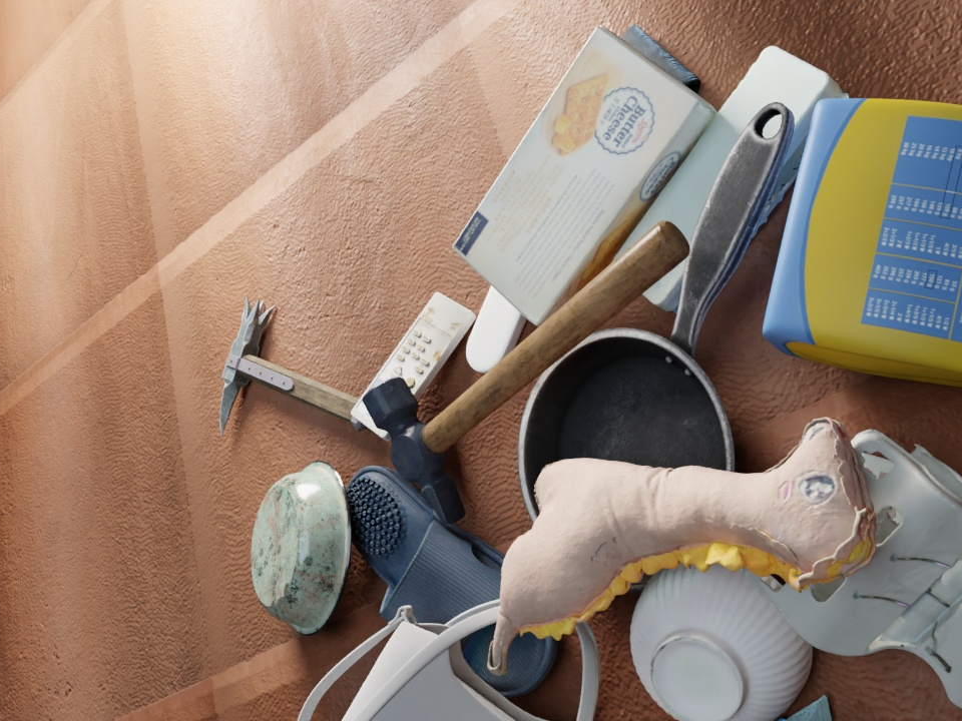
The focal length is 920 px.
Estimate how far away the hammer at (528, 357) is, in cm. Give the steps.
Edges: (672, 224), (429, 506)
Physical size parallel to the image plane ~ 27.7 cm
Size in the image = sqrt((672 - 429)**2 + (506 - 224)**2) = 372 px
Distance = focal length * physical size / size in the image = 920 * 27.7 / 372 = 68.5 cm
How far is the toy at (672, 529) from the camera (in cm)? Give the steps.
Edges: (501, 575), (863, 472)
Physical size parallel to the image plane ~ 23.0 cm
Size in the image = sqrt((863 - 501)**2 + (575 - 472)**2) = 376 px
Distance = focal length * physical size / size in the image = 920 * 23.0 / 376 = 56.3 cm
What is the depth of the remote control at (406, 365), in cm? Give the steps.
Edges: (457, 303), (367, 429)
Physical size parallel to the image plane ~ 13.8 cm
Size in the image = sqrt((457 - 367)**2 + (429 - 303)**2) = 155 px
Distance = focal length * physical size / size in the image = 920 * 13.8 / 155 = 81.9 cm
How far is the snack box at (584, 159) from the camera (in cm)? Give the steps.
Edges: (658, 66), (499, 293)
Physical size parallel to the image plane ~ 21.5 cm
Size in the image = sqrt((658 - 499)**2 + (293 - 66)**2) = 277 px
Distance = focal length * physical size / size in the image = 920 * 21.5 / 277 = 71.4 cm
